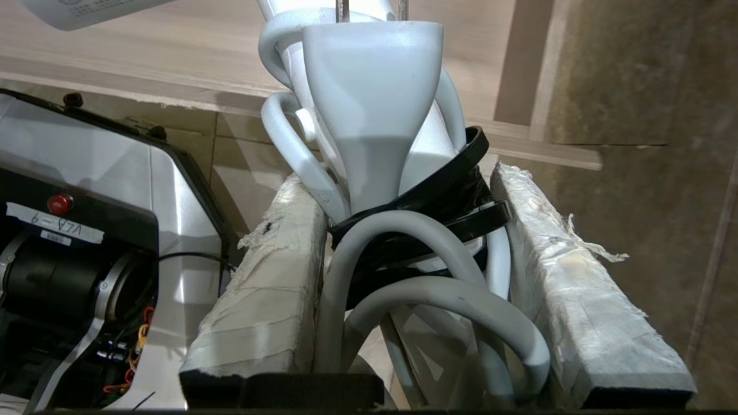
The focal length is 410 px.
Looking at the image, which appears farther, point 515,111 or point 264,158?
point 264,158

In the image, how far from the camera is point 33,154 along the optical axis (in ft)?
1.743

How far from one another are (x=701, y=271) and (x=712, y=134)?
0.122 metres

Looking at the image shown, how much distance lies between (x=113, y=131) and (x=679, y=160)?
0.649m

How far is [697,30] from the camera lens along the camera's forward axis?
377 mm

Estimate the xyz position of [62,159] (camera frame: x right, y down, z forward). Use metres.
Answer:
(-0.396, -0.062, 0.534)

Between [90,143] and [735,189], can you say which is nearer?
[735,189]

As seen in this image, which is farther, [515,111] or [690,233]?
[515,111]

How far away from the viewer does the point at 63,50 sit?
1.653 feet

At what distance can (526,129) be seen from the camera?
450 mm

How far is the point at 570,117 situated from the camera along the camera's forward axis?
1.897 ft

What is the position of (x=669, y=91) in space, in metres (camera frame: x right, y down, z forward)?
(0.304, -0.118, 0.403)

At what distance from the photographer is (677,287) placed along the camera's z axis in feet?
1.212

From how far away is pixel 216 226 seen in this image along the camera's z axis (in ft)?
1.928

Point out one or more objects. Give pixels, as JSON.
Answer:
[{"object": "plug", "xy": [368, 97]}]

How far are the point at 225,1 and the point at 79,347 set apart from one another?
55.9cm

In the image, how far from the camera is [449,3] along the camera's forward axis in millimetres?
527

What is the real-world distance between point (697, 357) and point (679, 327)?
0.094 ft
